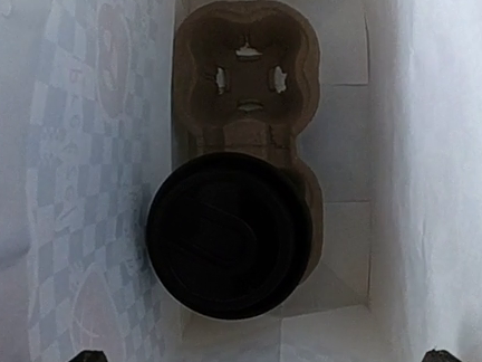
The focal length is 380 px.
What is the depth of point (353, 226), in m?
0.31
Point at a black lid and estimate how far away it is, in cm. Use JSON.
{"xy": [229, 227], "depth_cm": 19.1}
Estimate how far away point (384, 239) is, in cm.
27.7
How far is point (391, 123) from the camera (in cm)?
25.9
